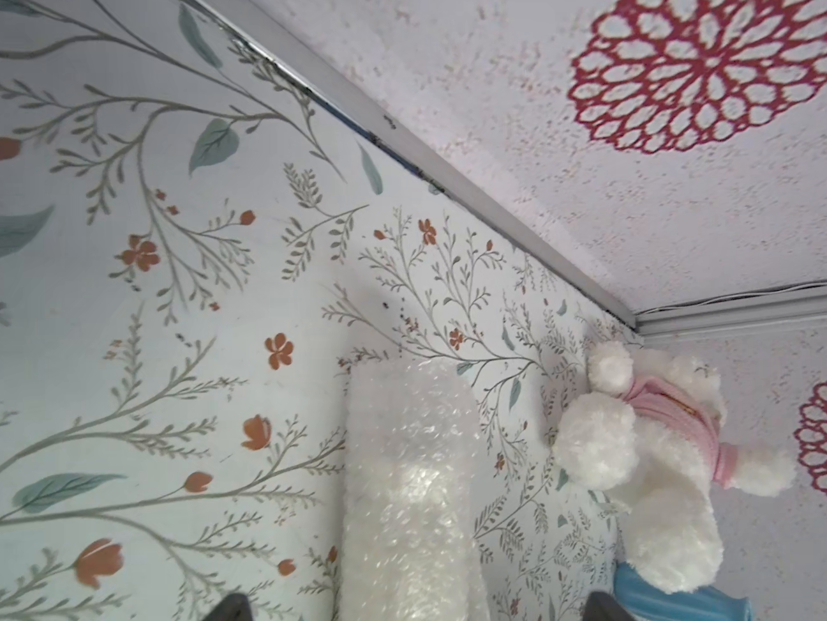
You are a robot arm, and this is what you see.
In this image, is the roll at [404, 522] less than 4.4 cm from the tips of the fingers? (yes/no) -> No
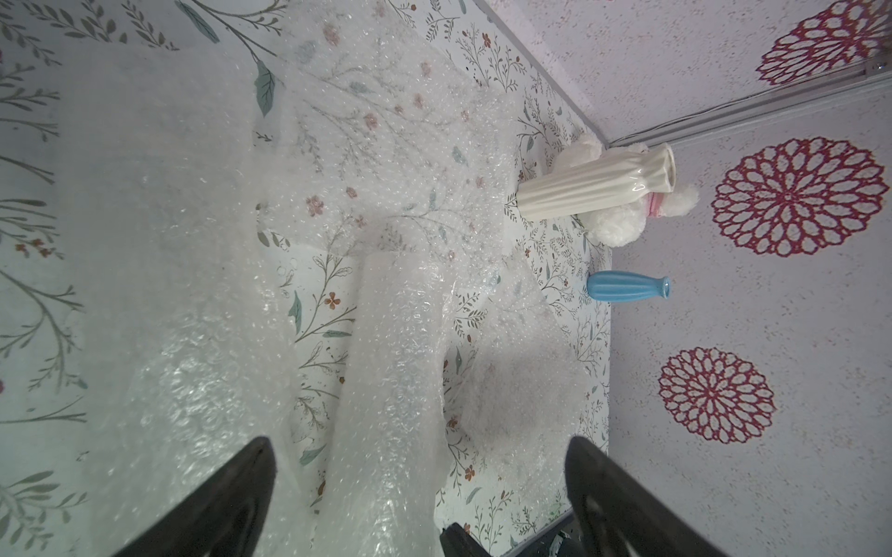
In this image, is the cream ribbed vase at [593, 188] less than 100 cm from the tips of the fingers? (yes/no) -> Yes
